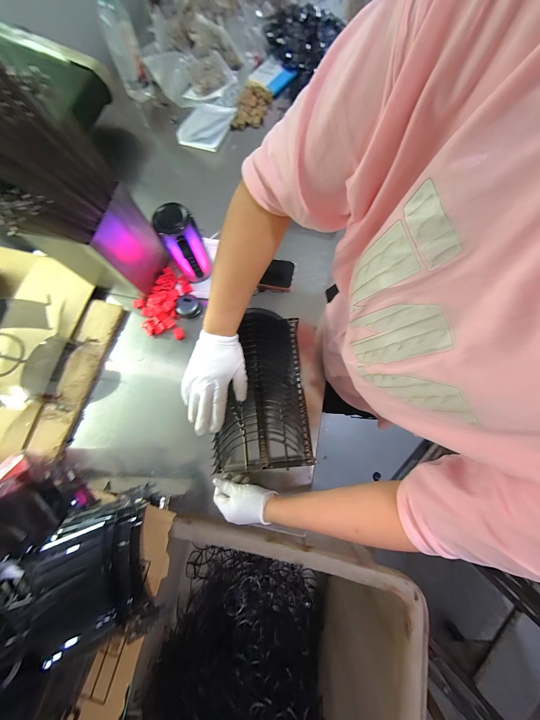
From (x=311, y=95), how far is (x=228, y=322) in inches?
10.47

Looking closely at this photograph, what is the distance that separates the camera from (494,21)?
0.123 meters

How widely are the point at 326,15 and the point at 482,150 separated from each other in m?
1.317

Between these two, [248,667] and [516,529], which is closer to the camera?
[516,529]

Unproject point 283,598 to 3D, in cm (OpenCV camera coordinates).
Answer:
(5.6, 98.5, 96.6)

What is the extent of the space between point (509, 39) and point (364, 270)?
153mm

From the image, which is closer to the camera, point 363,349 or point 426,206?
point 426,206

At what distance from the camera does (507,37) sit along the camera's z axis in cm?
12.4

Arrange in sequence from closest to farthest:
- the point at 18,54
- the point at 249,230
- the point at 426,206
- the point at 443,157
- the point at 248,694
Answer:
the point at 443,157
the point at 426,206
the point at 249,230
the point at 18,54
the point at 248,694

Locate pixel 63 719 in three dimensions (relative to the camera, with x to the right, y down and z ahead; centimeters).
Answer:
(-27.8, 48.5, 31.6)

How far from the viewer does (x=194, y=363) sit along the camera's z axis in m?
0.404

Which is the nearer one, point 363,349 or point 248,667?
point 363,349

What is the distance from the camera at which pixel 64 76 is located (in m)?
0.657

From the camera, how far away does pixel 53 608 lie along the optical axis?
0.292 meters

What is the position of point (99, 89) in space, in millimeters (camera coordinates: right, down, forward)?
(-489, -776, 672)

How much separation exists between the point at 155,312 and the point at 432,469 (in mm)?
629

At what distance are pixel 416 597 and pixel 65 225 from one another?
99.2 centimetres

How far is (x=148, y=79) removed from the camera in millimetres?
788

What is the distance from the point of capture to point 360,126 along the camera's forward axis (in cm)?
18.8

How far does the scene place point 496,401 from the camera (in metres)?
0.191

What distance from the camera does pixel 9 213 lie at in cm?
30.6

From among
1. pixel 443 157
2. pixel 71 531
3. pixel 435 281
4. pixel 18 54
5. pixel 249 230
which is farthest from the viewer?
pixel 18 54

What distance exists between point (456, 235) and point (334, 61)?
16.6cm
